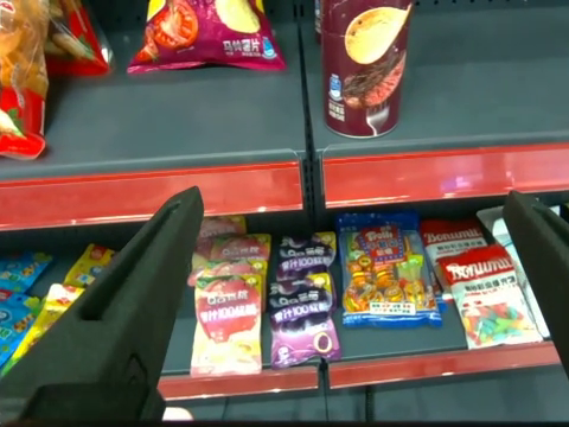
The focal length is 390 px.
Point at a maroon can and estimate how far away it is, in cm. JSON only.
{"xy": [365, 24], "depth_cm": 26.2}
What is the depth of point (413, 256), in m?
0.70
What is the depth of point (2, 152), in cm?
32.0
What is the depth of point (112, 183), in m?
0.31
